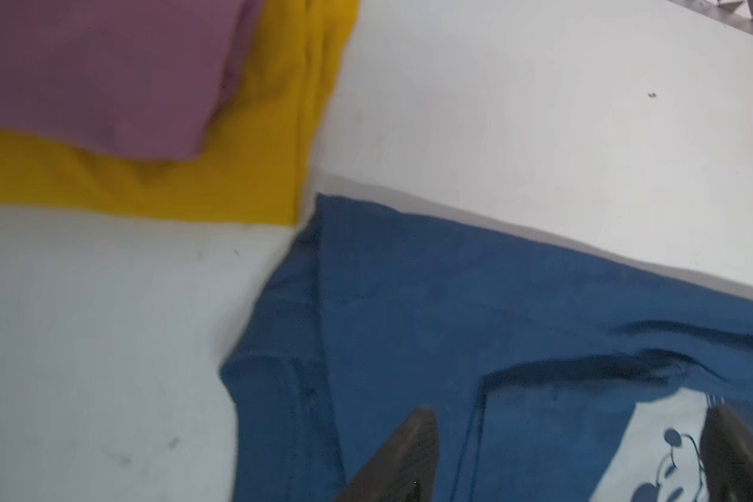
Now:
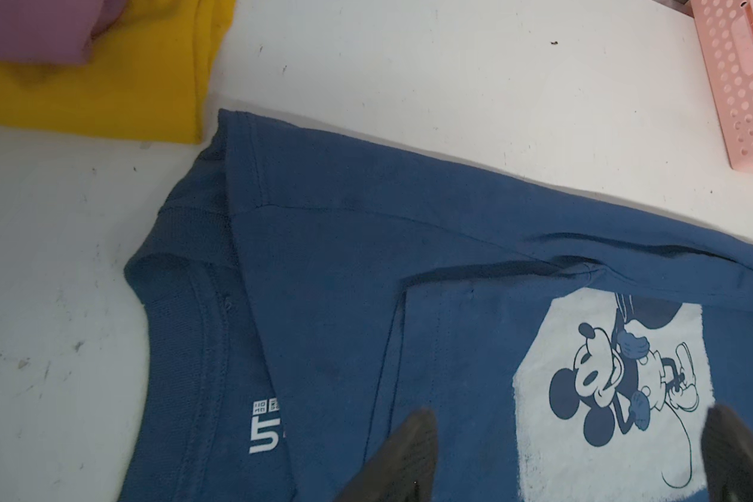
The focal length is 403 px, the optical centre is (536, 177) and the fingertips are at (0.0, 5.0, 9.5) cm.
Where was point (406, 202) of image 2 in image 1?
[492, 290]
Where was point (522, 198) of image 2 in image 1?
[612, 284]
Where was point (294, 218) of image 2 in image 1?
[380, 311]
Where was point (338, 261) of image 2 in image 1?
[420, 357]
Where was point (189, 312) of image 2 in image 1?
[275, 412]
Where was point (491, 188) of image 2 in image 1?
[580, 272]
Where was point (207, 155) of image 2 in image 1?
[303, 238]
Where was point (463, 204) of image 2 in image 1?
[549, 291]
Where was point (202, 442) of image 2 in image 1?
out of view
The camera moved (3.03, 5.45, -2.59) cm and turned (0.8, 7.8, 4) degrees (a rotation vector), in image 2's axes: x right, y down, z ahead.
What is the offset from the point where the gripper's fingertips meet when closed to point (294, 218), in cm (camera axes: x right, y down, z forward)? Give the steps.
In image 1: (380, 311)
Lens distortion: small
With the camera's turn undone = (380, 311) rotated by (-0.8, -7.8, -4) degrees = (323, 339)
Parallax in y = 339 − 218 = 121 px
Pixels from centre = 339 − 177 = 162 px
Depth = (focal length × move down − pixels from centre × move ahead) / parallax = (403 × 5.45 − 162 × (-2.59)) / 121 = (2196.35 − (-419.58)) / 121 = 2615.93 / 121 = 21.6 cm
Right of the camera = (x − centre x) × depth / focal length = (294 − 536) × 21.6 / 403 = -13.0 cm
Down from the camera = (y − centre y) × depth / focal length = (218 − 177) × 21.6 / 403 = 2.2 cm
Offset = (right, down, depth) − fingertips = (-13.0, 2.2, 21.6) − (0.0, 5.0, 9.5) = (-13.0, -2.8, 12.1) cm
Between the fingers? no
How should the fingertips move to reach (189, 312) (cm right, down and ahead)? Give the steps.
In image 1: (275, 412)
Lens distortion: small
With the camera's turn undone = (275, 412) rotated by (-0.8, -7.8, -4) degrees = (206, 467)
Parallax in y = 467 − 312 = 155 px
Pixels from centre = 467 − 177 = 290 px
Depth = (focal length × move down − pixels from centre × move ahead) / parallax = (403 × 5.45 − 290 × (-2.59)) / 155 = (2196.35 − (-751.1)) / 155 = 2947.45 / 155 = 19.0 cm
Right of the camera ≈ -16.5 cm
Down from the camera ≈ 6.0 cm
Offset = (right, down, depth) − fingertips = (-16.5, 6.0, 19.0) − (0.0, 5.0, 9.5) = (-16.5, 1.0, 9.5) cm
Between the fingers? no
